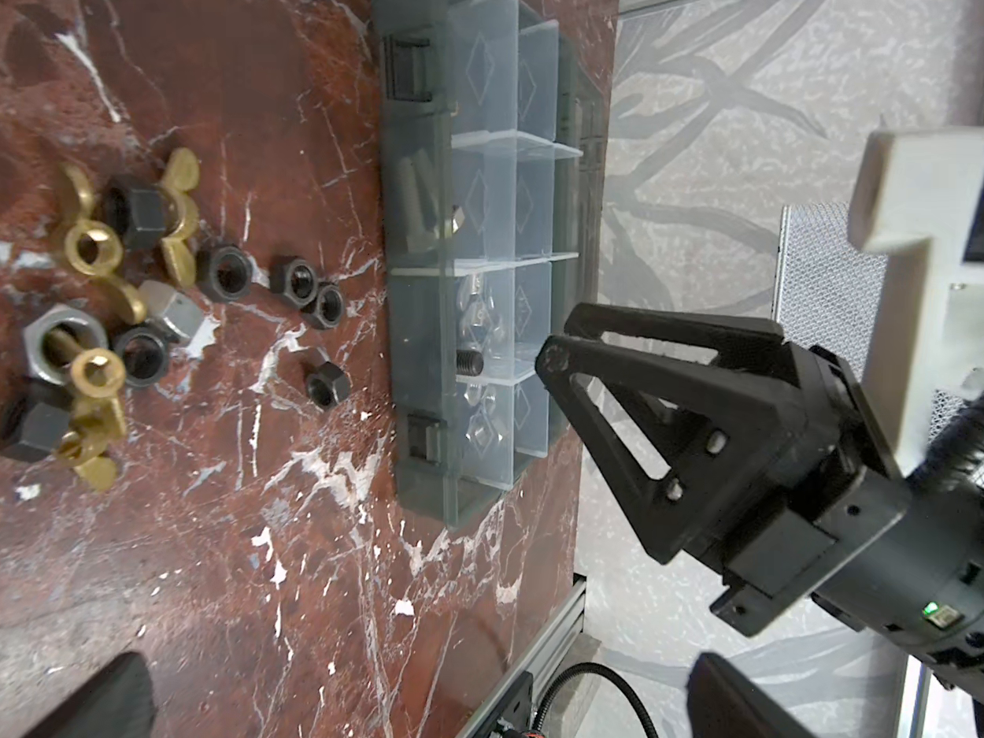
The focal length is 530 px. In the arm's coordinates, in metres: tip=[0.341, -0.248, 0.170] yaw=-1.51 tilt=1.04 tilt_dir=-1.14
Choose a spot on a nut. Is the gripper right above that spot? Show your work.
Nut: pixel (36, 414)
Spot straight below the gripper: (33, 504)
Error right in the image: about -0.004 m
Error up in the image: about 0.032 m
Image right, in the arm's axes = (cos(yaw), sin(yaw)) = (cos(-1.51), sin(-1.51)) = (0.061, -0.998)
Image up, in the arm's axes = (-sin(yaw), cos(yaw)) = (0.998, 0.061)
Move = error right * image right + error up * image up = -0.004 * (0.061, -0.998) + 0.032 * (0.998, 0.061) = (0.032, 0.006) m
Target = tip + move = (0.341, -0.248) + (0.032, 0.006) = (0.373, -0.242) m
Distance to move = sqrt(0.032^2 + 0.006^2) = 0.033 m
Lined up (within 0.02 m)? 0.033 >= 0.02, so no
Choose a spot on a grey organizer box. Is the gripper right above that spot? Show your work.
Grey organizer box: pixel (487, 102)
Spot straight below the gripper: (33, 504)
Error right in the image: about 0.237 m
Error up in the image: about 0.171 m
Image right, in the arm's axes = (cos(yaw), sin(yaw)) = (cos(-1.51), sin(-1.51)) = (0.061, -0.998)
Image up, in the arm's axes = (-sin(yaw), cos(yaw)) = (0.998, 0.061)
Move = error right * image right + error up * image up = 0.237 * (0.061, -0.998) + 0.171 * (0.998, 0.061) = (0.185, -0.226) m
Target = tip + move = (0.341, -0.248) + (0.185, -0.226) = (0.526, -0.474) m
Distance to move = sqrt(0.185^2 + (-0.226)^2) = 0.292 m
Lined up (within 0.02 m)? 0.292 >= 0.02, so no
